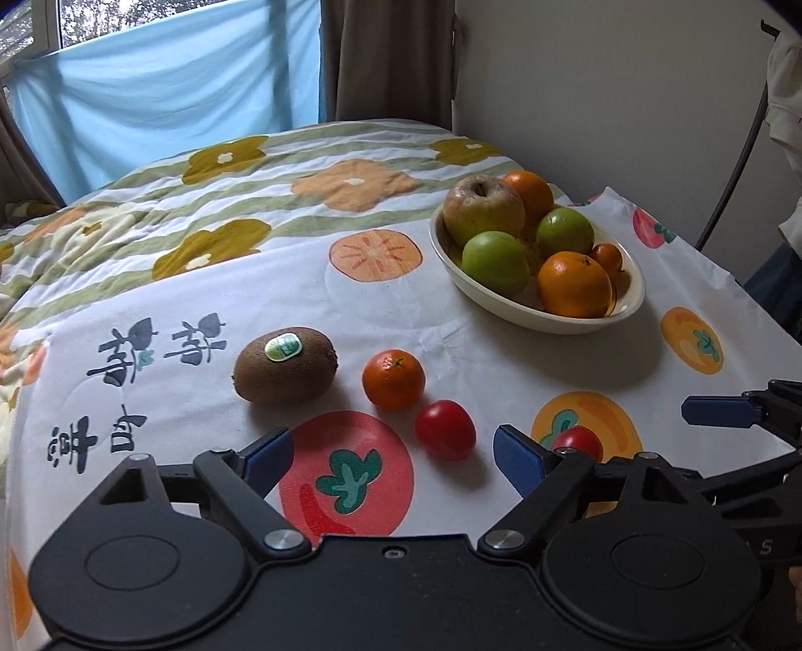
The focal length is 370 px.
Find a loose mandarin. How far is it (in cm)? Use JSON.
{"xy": [394, 378], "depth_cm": 21.0}
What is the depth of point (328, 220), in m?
0.699
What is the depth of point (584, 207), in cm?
43.3
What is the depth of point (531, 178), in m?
0.315
